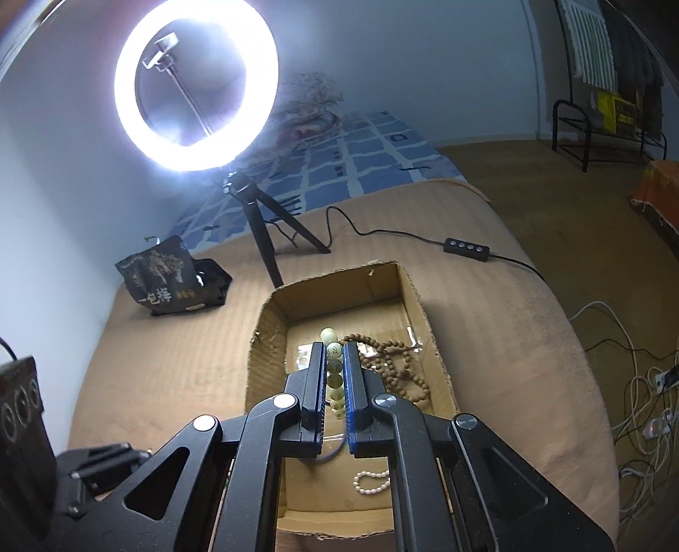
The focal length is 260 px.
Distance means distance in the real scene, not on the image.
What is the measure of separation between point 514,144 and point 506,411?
71.62 inches

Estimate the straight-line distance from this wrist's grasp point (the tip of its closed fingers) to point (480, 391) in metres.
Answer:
0.185

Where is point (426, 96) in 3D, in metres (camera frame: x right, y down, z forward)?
(0.549, -1.103, 1.191)

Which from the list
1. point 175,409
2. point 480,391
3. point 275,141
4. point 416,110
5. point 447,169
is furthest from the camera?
point 416,110

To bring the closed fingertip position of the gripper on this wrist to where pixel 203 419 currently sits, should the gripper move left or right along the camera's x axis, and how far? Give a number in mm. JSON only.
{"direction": "left", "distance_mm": 41}

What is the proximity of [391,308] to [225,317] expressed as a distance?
270mm

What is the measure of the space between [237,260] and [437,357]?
44.4 cm

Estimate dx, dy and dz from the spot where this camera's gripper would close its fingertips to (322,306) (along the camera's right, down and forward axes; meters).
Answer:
(-0.016, -0.006, 0.203)

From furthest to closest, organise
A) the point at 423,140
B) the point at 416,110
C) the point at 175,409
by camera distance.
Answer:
the point at 416,110
the point at 423,140
the point at 175,409

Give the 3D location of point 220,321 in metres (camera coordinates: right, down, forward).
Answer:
(-0.192, 0.065, 0.406)

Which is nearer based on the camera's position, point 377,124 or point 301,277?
point 301,277

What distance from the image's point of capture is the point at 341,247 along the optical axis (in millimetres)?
444

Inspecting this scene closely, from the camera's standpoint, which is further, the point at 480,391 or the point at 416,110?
the point at 416,110

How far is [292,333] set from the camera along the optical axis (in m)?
0.335

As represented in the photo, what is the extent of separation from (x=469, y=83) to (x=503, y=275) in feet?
5.112

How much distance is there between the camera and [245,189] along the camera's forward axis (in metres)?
0.334

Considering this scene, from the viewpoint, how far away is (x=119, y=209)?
0.640 m

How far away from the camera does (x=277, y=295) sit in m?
0.316

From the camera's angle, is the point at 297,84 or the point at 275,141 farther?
the point at 275,141

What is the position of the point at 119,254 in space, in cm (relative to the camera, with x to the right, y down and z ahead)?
(-70.2, -9.1, 63.8)

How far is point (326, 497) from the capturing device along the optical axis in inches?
7.28

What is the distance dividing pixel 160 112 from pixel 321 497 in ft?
1.619

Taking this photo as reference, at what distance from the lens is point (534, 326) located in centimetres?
23.9

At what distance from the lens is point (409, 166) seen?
0.619 meters

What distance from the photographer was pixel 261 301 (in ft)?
1.345

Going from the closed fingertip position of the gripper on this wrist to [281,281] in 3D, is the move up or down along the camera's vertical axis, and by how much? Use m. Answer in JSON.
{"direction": "up", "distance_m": 0.038}

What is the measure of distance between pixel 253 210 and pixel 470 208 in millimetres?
373
